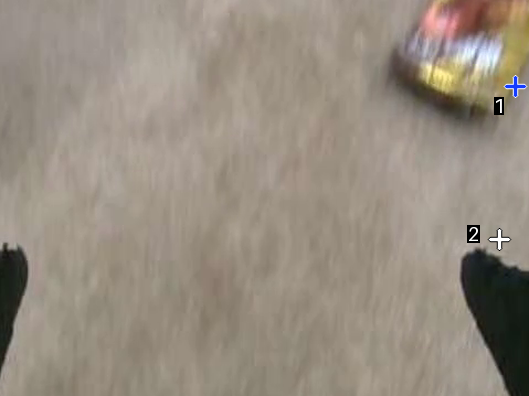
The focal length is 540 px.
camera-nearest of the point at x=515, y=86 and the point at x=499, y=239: the point at x=499, y=239
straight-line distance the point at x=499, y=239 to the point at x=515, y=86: 10.3 centimeters
